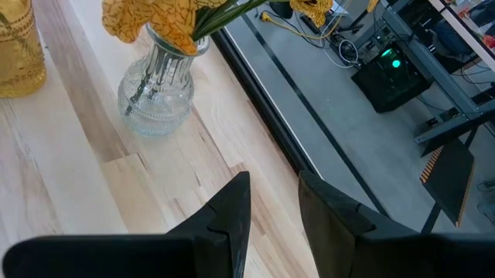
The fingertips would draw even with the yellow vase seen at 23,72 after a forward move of 12.1 cm.
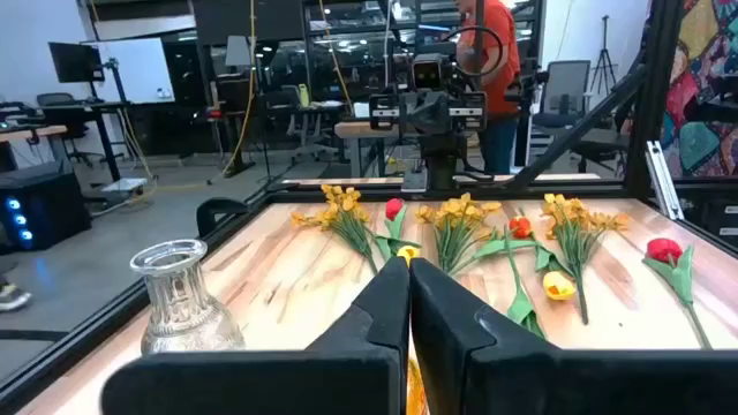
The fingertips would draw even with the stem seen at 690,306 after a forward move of 23.3 cm.
